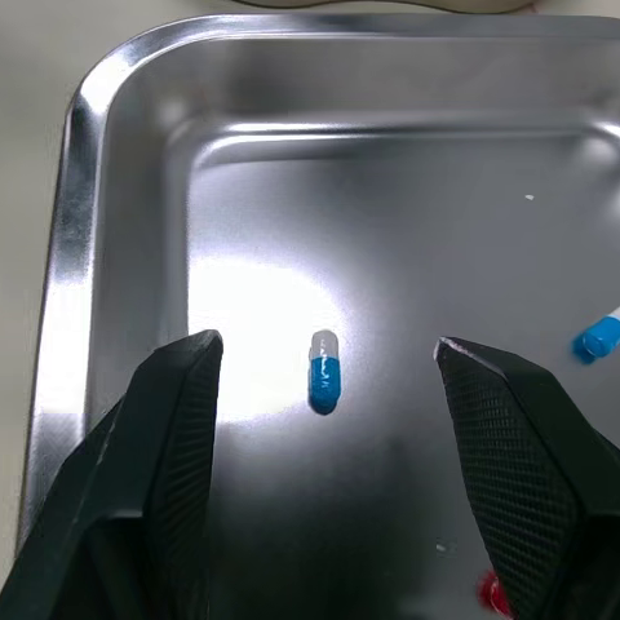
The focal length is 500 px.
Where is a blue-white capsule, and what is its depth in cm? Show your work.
Position in the image: (322, 376)
Opposite edges: (324, 330), (324, 415)
Apparent span = 415 - 330 = 85 px
Real span ≈ 2.3 cm
Depth = focal length × real span / apparent span = 500 × 2.3 / 85 = 13.5 cm
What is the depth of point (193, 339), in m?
0.107
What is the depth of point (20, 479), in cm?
11.3
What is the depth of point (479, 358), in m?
0.086
